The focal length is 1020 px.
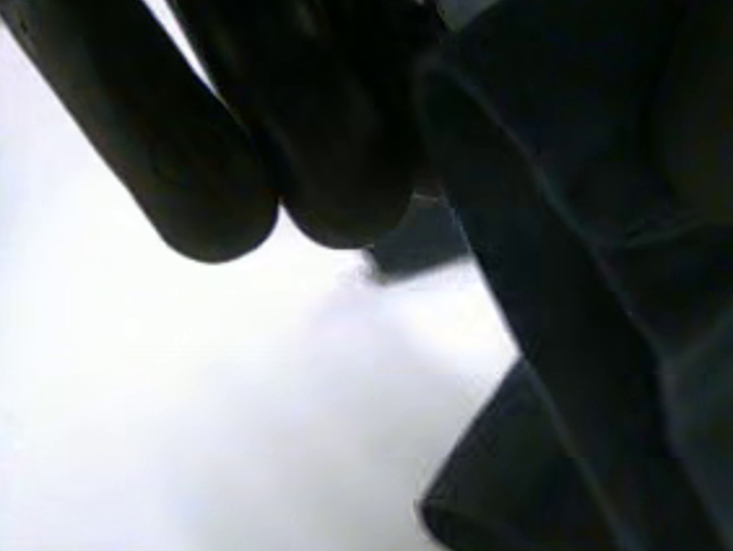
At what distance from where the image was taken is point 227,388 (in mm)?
365

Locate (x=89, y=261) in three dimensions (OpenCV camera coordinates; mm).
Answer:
(-119, -6, 456)

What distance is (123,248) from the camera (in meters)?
0.45

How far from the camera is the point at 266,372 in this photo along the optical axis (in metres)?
0.36

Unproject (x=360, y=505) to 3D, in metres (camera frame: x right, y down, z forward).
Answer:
(-0.001, 0.068, 0.306)

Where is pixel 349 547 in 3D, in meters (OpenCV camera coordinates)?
(-0.004, 0.078, 0.298)

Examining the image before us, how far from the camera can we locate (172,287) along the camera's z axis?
1.373 ft

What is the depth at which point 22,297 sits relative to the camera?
1.501 feet

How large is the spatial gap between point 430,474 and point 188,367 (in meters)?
0.12

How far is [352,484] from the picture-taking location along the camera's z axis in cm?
31.3

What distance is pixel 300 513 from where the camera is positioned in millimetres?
314

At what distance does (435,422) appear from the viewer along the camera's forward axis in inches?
12.40

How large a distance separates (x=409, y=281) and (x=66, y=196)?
21.8cm

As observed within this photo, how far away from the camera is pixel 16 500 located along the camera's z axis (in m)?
0.37

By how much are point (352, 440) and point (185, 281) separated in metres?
0.12
